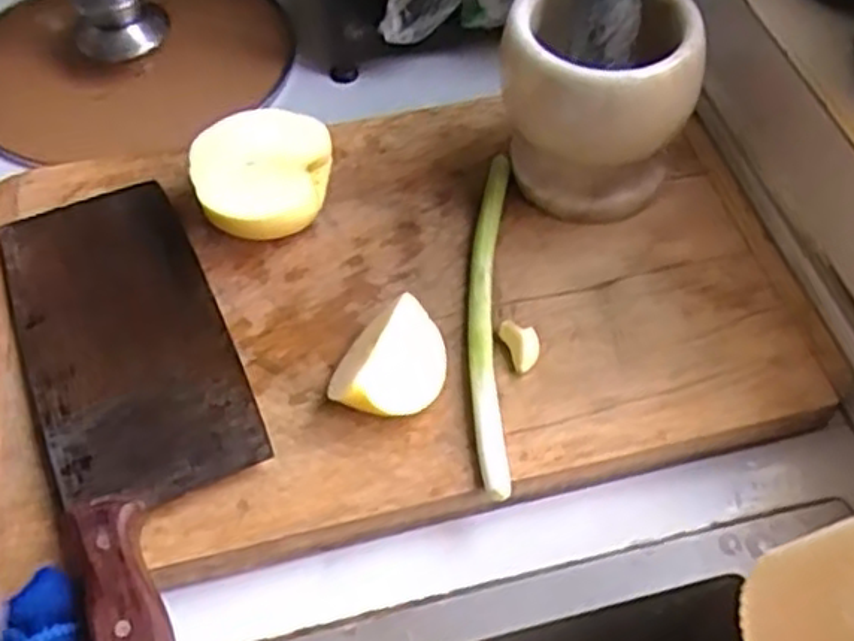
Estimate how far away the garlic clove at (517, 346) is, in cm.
48.4
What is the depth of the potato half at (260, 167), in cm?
52.4
